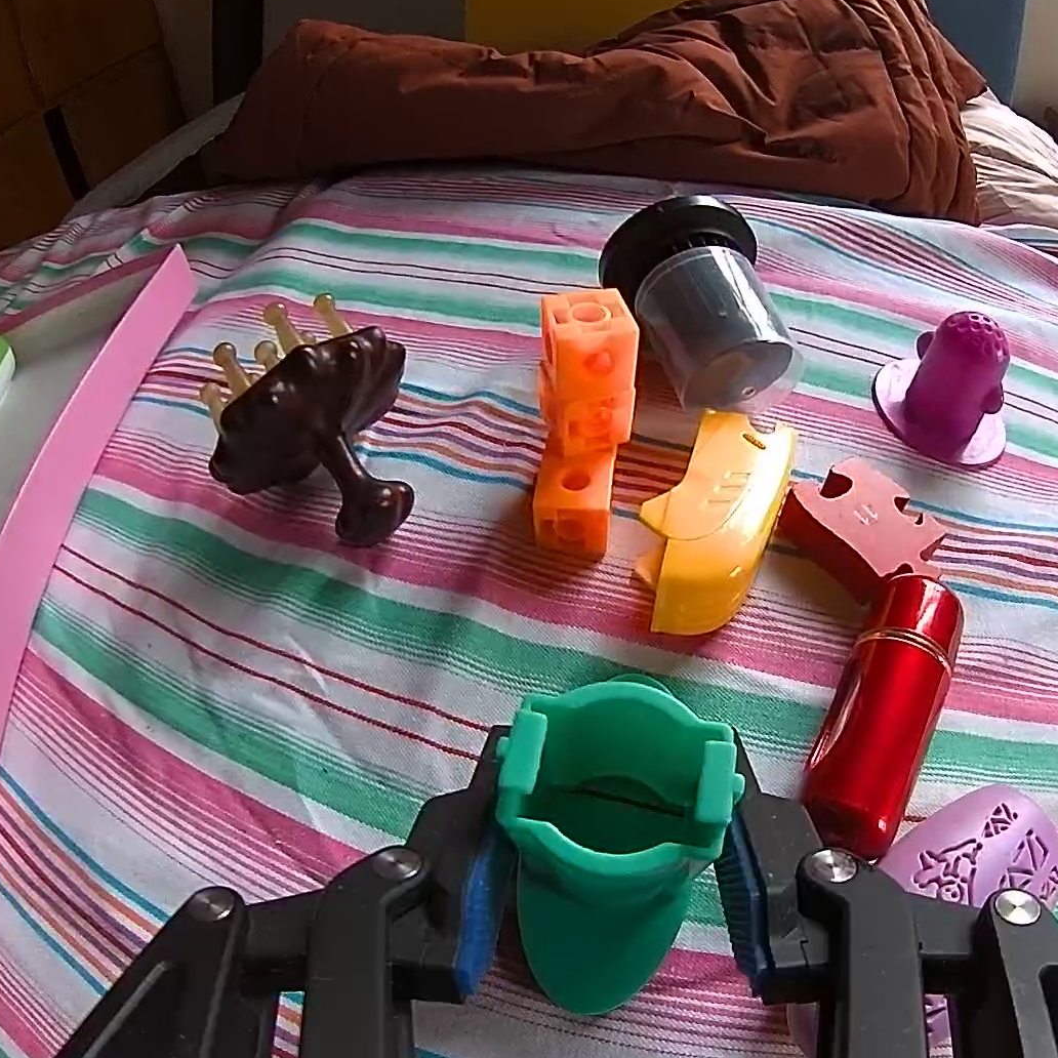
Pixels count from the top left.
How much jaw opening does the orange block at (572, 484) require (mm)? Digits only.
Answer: 20
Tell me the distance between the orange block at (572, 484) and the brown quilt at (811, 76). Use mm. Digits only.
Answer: 343
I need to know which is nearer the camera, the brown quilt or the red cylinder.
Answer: red cylinder
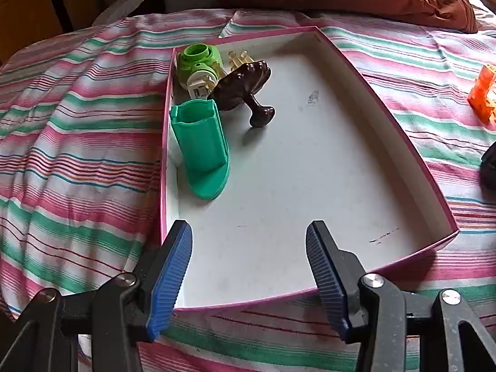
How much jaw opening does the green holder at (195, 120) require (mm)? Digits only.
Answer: 34
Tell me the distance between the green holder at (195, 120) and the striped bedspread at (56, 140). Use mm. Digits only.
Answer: 213
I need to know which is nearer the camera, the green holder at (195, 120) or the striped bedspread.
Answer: green holder
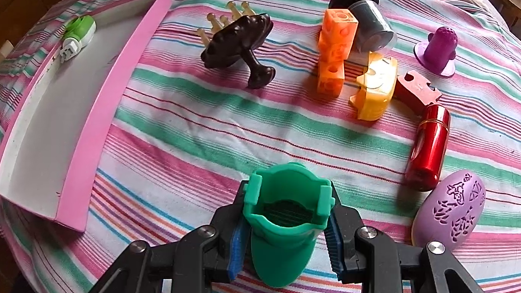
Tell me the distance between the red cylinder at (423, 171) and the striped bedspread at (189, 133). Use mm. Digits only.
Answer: 162
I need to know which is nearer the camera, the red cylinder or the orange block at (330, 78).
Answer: red cylinder
